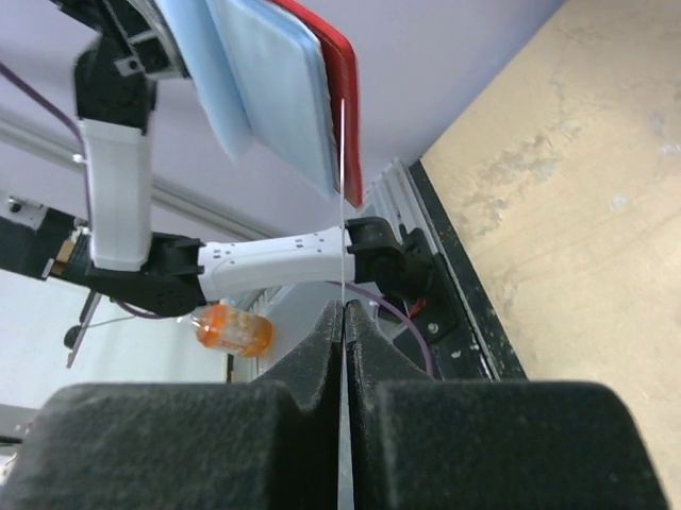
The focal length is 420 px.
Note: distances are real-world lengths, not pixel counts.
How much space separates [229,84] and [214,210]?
2.163 ft

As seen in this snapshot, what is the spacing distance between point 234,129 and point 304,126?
63 mm

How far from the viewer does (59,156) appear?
2.227 feet

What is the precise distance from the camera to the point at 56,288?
9.021ft

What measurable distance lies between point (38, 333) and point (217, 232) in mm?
2379

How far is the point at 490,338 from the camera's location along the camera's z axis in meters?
0.514

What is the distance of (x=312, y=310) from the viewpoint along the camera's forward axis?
877 mm

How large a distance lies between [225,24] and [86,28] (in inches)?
21.97

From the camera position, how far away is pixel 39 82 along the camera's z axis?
61.7 centimetres

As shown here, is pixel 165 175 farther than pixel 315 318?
No

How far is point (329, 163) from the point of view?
0.608 ft

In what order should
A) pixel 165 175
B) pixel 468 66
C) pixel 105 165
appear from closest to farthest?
pixel 105 165 < pixel 468 66 < pixel 165 175

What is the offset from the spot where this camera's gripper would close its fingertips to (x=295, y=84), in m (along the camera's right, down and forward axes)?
(-0.018, -0.081, 0.005)

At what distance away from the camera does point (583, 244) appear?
1.496ft

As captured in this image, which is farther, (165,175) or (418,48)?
(165,175)

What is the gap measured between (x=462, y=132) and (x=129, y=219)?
0.526m

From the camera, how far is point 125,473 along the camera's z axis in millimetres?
30

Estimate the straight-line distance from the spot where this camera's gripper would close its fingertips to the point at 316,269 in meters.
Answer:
0.391

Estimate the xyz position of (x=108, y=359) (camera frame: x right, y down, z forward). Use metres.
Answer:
(-1.546, 0.640, 2.671)

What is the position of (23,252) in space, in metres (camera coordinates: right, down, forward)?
(-0.828, -0.021, 1.056)

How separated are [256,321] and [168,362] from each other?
2308 millimetres

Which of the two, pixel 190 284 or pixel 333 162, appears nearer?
pixel 333 162

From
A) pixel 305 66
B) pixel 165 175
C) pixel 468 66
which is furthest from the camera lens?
pixel 165 175

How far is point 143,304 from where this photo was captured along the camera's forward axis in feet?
1.622

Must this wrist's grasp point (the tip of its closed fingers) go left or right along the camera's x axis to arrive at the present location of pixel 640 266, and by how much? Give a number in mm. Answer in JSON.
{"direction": "right", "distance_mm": 286}

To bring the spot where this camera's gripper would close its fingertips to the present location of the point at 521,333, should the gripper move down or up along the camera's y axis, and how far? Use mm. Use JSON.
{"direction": "down", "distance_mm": 68}

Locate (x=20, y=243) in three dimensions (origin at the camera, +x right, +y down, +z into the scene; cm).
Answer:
(-83.4, -4.3, 105.2)
